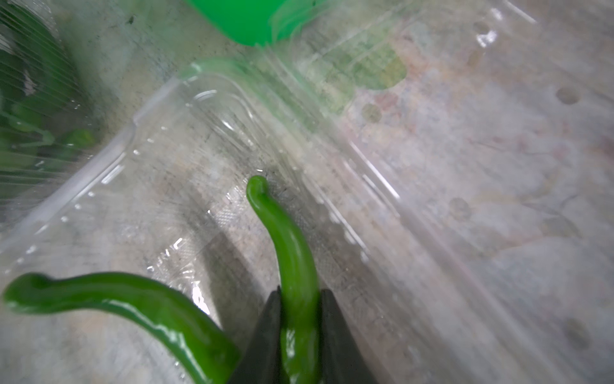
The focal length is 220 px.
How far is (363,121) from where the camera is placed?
10.9 centimetres

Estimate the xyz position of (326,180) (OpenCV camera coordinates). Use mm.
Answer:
(13, -2, 108)

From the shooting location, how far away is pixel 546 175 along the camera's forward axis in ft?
0.304

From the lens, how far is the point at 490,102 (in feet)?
0.330

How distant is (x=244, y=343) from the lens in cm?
10.4

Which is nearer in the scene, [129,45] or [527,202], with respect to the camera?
[527,202]

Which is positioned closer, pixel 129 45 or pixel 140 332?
pixel 140 332

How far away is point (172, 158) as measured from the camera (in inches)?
4.93

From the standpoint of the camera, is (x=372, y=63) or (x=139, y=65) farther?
(x=139, y=65)

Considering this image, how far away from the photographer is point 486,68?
0.103 meters

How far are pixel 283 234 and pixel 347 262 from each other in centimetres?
3.3

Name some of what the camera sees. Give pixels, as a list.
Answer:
- clear plastic clamshell container [159, 159]

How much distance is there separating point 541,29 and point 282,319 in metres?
0.168

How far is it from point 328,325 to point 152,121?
14.1 centimetres

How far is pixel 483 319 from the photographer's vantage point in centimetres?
8.9

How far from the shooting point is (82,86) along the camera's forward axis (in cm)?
14.5

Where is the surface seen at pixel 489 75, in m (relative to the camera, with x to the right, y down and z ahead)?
(0.091, -0.048, 0.102)

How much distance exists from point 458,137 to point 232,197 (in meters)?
0.115
